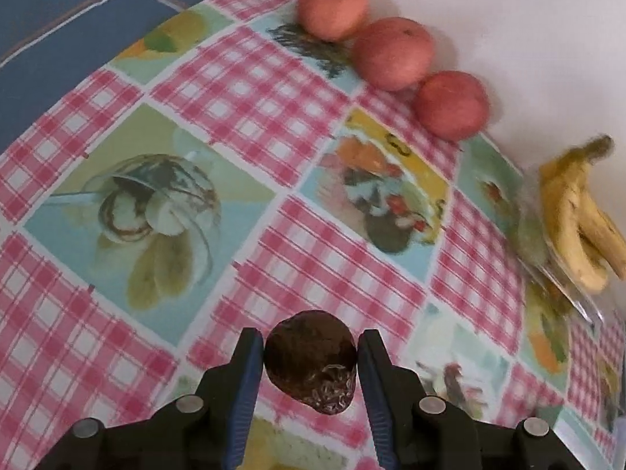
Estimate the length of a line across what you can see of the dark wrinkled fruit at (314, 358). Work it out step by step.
Physical size: about 3.3 cm
Endpoints: (293, 398), (337, 317)
Size in the image = sqrt((337 - 293)^2 + (398 - 317)^2) = 92 px
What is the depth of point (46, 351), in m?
0.14
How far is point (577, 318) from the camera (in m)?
0.37
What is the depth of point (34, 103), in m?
0.17
